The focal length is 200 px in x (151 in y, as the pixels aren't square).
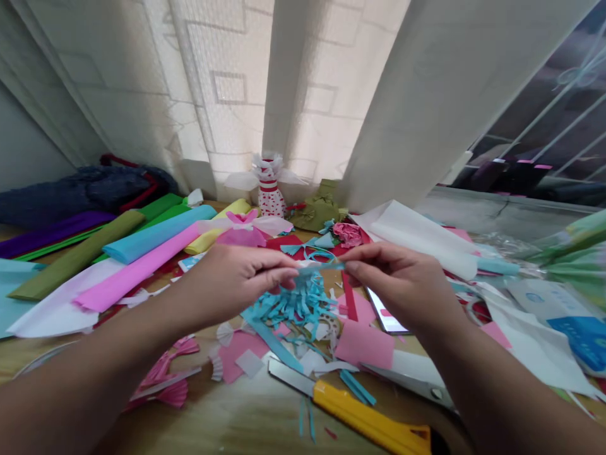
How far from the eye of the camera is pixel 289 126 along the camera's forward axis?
0.41 m

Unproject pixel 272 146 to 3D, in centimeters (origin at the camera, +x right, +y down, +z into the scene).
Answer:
(-7.0, -24.1, 43.6)

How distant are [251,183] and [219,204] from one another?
0.17 m

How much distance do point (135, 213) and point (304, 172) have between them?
0.43 meters

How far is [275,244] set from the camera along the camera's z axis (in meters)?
0.48

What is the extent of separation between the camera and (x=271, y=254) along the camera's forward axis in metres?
0.17

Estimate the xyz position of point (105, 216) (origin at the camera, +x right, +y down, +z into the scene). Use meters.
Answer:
(-0.461, -0.034, 0.444)

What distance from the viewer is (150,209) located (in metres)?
0.50

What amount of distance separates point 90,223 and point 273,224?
413mm

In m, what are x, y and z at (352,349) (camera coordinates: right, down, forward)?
(0.071, 0.233, 0.290)

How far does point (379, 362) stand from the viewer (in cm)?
28.2

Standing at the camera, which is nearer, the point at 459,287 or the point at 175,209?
the point at 459,287

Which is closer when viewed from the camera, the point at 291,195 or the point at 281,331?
the point at 281,331

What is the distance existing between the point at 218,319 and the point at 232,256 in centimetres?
5.9

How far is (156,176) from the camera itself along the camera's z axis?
51.3 cm

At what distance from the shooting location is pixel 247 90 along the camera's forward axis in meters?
0.39

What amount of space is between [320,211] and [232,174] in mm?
257

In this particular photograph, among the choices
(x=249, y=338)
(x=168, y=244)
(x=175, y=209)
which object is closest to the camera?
(x=249, y=338)

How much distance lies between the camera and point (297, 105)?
0.38 m

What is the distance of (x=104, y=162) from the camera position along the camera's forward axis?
53.6cm

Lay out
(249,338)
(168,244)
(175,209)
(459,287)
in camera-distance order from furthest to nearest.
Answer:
(175,209), (459,287), (168,244), (249,338)

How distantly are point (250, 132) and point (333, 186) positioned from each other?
266 millimetres

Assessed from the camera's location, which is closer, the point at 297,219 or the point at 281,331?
the point at 281,331
